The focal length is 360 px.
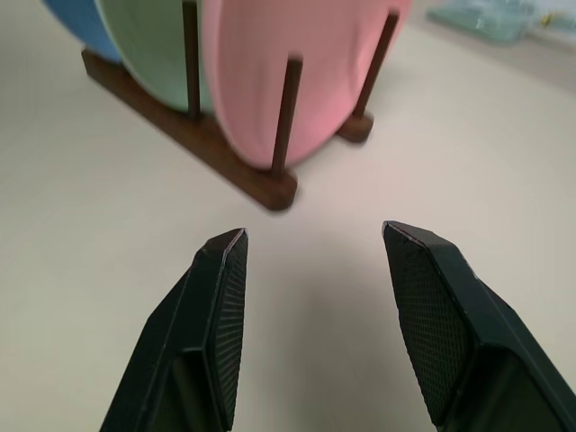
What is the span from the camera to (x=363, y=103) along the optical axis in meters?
0.274

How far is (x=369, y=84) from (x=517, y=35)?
40.1 centimetres

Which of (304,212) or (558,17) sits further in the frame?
(558,17)

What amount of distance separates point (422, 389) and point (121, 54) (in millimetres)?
220

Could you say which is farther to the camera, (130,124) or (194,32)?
(130,124)

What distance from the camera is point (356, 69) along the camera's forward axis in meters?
0.266

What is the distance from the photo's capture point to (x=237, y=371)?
78 mm

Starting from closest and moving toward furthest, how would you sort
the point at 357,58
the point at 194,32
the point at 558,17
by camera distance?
the point at 194,32 → the point at 357,58 → the point at 558,17

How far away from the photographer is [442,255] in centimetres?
7.2

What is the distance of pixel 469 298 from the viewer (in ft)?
0.207

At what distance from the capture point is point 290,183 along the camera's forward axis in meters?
0.222

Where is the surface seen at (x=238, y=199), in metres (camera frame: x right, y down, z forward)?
(-0.029, -0.011, 0.235)

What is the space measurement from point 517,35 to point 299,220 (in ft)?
1.662

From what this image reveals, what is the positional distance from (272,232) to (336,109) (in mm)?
113

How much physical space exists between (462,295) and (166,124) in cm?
23.6

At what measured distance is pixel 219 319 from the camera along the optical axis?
2.51 inches

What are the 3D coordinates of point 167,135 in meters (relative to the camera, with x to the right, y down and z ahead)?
(-0.085, -0.059, 0.261)

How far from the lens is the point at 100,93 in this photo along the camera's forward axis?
28.5 centimetres

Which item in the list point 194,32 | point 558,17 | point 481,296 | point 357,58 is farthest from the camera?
point 558,17

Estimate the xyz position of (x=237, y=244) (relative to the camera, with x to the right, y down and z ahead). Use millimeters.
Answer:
(-11, 7, 85)

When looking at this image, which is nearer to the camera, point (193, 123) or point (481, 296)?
point (481, 296)

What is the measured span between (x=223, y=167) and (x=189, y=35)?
0.265 ft

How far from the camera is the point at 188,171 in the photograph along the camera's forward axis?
0.805ft
